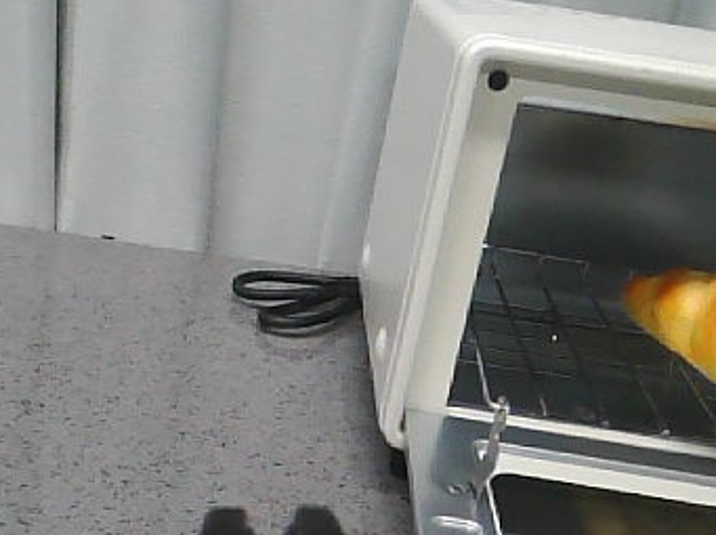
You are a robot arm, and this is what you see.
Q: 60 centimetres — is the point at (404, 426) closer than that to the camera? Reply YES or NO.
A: YES.
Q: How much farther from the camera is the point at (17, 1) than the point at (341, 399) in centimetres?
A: Compared with the point at (341, 399), the point at (17, 1) is farther from the lens by 10.3 centimetres.
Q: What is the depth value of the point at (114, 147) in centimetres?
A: The camera depth at the point at (114, 147) is 68.8 centimetres.
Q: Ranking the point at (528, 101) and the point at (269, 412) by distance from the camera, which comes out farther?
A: Between the point at (528, 101) and the point at (269, 412), the more distant from the lens is the point at (269, 412).
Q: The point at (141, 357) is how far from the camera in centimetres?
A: The range from the camera to the point at (141, 357) is 54.9 centimetres.
